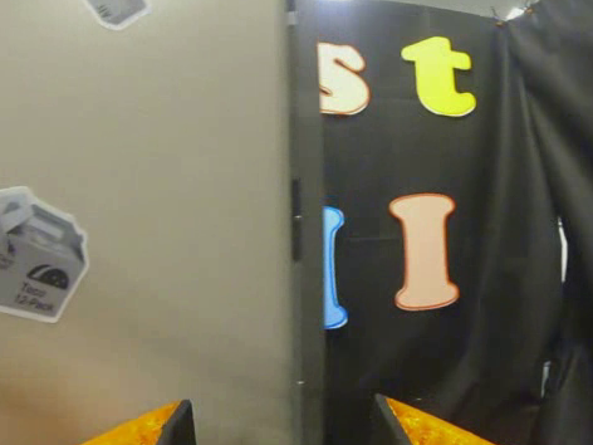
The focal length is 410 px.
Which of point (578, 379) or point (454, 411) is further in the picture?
point (454, 411)

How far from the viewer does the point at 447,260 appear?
0.882 metres

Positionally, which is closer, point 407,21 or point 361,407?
point 361,407

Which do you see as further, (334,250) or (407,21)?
(407,21)

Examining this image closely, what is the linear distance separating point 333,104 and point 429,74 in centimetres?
30.7

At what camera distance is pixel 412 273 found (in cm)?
85.4

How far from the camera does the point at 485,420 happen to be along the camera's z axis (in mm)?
823

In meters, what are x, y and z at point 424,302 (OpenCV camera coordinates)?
(0.290, 0.202, 0.854)

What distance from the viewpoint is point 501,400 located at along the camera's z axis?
817 millimetres

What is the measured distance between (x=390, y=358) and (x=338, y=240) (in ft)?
1.069

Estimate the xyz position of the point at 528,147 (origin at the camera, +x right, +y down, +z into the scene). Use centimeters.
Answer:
(60.2, -22.4, 89.6)

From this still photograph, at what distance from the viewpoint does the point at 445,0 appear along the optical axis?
39.92 inches

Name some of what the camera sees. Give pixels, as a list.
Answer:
- sticker (21,254)

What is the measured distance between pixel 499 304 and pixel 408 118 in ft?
1.826

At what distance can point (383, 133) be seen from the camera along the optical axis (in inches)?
34.70

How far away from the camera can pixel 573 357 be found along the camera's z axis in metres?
0.721

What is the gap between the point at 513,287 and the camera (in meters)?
0.861

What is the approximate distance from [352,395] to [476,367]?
33.5 centimetres
